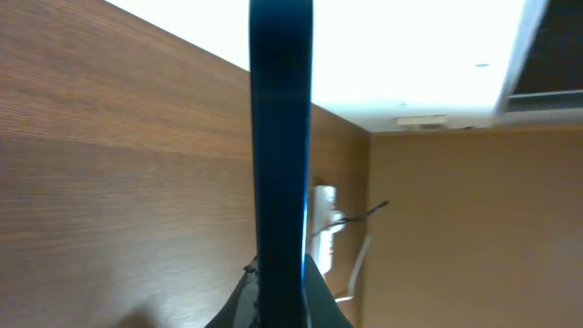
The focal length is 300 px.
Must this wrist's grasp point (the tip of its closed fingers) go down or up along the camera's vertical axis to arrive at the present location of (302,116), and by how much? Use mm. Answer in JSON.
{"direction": "up", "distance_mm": 42}

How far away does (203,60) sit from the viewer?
419 millimetres

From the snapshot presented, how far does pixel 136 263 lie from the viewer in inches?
13.34

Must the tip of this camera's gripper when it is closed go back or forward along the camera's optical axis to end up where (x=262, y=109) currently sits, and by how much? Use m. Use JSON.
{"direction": "back", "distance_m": 0.045}

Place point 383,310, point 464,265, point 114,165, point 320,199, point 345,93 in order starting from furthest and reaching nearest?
point 383,310 > point 464,265 > point 320,199 > point 345,93 > point 114,165

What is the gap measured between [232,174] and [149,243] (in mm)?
162

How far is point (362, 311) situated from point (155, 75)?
98.7 cm

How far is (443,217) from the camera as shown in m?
0.92

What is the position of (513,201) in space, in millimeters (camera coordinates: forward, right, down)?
(817, 617, 104)

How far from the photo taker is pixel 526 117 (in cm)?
74.6

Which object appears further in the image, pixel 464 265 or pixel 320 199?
pixel 464 265

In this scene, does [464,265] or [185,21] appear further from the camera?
[464,265]

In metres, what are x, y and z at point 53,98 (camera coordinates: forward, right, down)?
(0.270, -0.220, -0.061)

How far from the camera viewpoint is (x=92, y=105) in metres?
0.30

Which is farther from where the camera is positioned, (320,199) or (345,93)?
(320,199)

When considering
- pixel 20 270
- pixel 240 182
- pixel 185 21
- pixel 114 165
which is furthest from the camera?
pixel 240 182

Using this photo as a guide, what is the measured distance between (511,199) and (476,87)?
48.5 cm

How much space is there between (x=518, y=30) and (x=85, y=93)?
467 millimetres

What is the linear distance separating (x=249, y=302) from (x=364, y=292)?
1.09 meters

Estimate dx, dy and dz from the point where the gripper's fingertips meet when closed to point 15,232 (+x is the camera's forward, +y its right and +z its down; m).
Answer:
(0.154, -0.235, 0.024)

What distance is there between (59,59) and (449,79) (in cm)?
52.9

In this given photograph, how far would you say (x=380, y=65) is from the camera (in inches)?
17.80

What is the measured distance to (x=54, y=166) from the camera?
0.27 metres

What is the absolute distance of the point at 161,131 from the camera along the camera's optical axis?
36.5 centimetres

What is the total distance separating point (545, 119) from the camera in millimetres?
756

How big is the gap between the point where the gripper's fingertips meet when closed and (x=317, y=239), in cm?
61.9

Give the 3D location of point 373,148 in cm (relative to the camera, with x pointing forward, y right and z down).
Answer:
(105.6, 29.2, -5.5)
